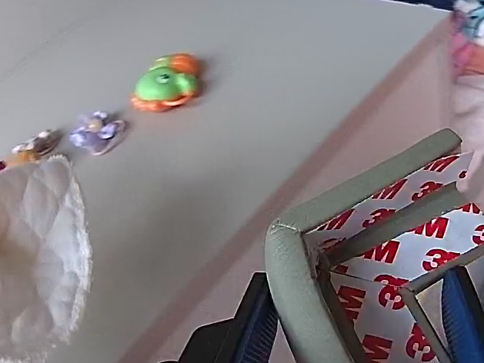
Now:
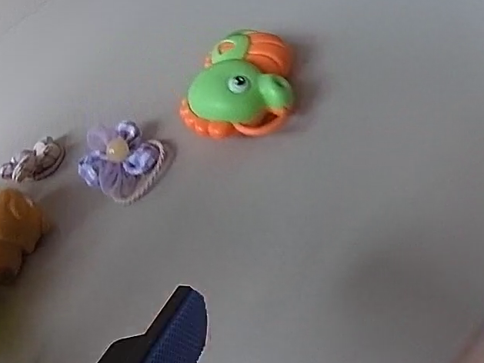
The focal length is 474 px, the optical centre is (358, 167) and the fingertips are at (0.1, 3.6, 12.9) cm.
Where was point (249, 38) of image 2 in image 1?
[172, 57]
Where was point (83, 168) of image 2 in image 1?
[74, 136]
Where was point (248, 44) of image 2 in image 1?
[171, 59]
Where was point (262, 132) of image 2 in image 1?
[179, 103]
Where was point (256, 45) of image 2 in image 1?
[176, 59]
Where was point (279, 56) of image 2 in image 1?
[190, 65]
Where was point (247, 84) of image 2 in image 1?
[169, 78]
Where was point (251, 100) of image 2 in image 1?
[171, 87]
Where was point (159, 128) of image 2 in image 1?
[120, 115]
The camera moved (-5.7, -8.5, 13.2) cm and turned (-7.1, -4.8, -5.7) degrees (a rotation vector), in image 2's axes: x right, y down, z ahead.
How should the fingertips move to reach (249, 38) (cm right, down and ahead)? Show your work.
In image 1: (172, 57)
Lens distortion: too large to triangulate
Estimated depth ≈ 22.2 cm
Right of the camera ≈ -5.3 cm
Down from the camera ≈ -6.3 cm
Offset = (right, down, depth) − fingertips = (-5.3, -6.3, 22.2) − (0.1, 3.6, 12.9) = (-5.4, -9.9, 9.3) cm
Between the fingers? no
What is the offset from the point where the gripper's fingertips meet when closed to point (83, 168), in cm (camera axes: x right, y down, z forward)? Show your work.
In image 1: (74, 136)
Lens distortion: too large to triangulate
Estimated depth ≈ 19.3 cm
Right of the camera ≈ -12.8 cm
Down from the camera ≈ 0.0 cm
Offset = (right, down, depth) − fingertips = (-12.8, 0.0, 19.3) − (0.1, 3.6, 12.9) = (-12.9, -3.6, 6.4) cm
Between the fingers? no
